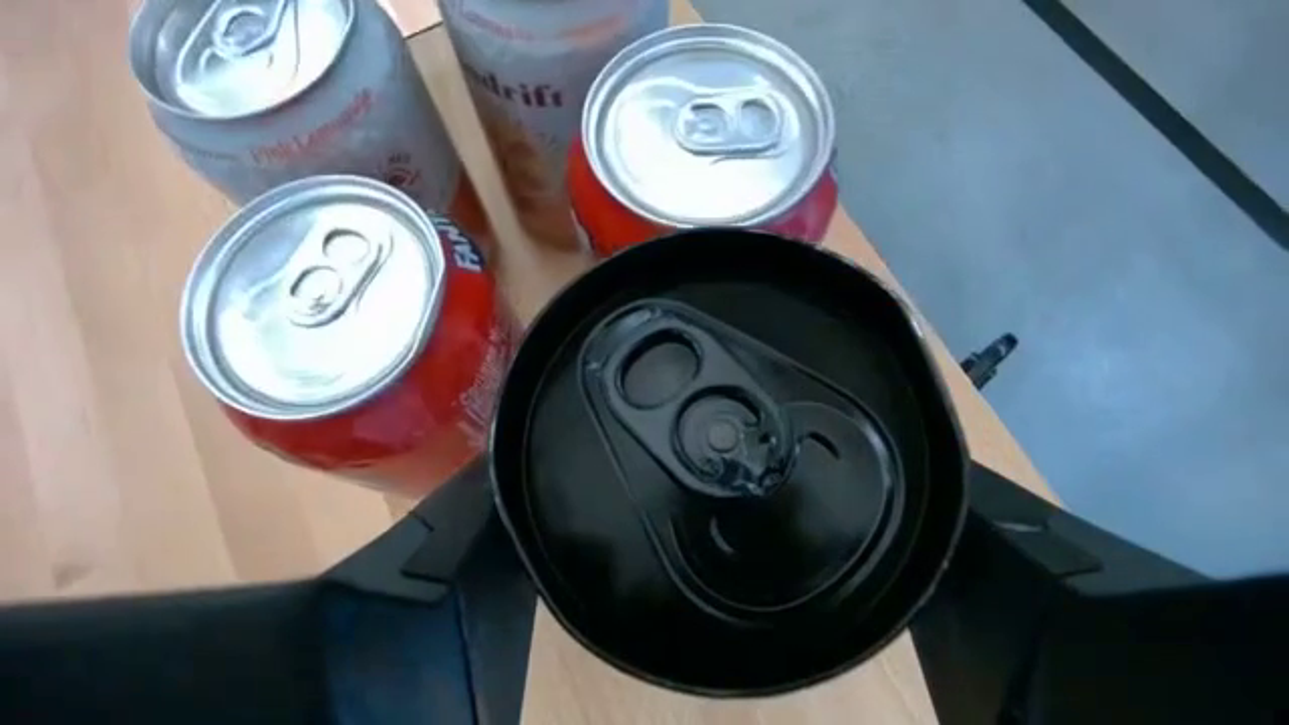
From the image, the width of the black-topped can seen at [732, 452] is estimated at 5.3 cm.
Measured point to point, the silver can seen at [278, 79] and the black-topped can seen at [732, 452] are 14.7 cm apart.
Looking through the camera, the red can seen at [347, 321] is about 12.8 cm away.
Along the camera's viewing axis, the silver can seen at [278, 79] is 15.4 cm out.
